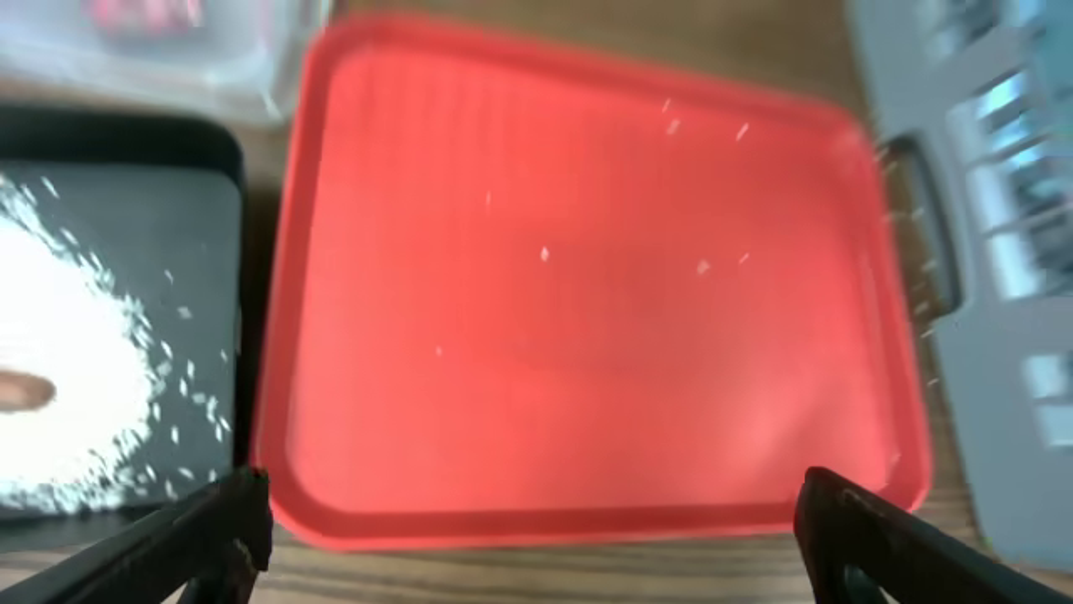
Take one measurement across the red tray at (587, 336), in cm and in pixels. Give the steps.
Physical size ~ 29.9 cm
Edge pixels: (591, 54), (591, 541)
Apparent size = 541 - 54 = 487 px
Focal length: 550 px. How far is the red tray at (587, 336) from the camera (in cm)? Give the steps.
Distance from the camera = focal length * physical size / apparent size = 550 * 29.9 / 487 = 33.8 cm
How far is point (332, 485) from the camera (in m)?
0.261
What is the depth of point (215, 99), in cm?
29.6
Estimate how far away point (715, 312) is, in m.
0.349
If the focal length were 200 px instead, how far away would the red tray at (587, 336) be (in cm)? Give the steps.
Distance from the camera = focal length * physical size / apparent size = 200 * 29.9 / 487 = 12.3 cm
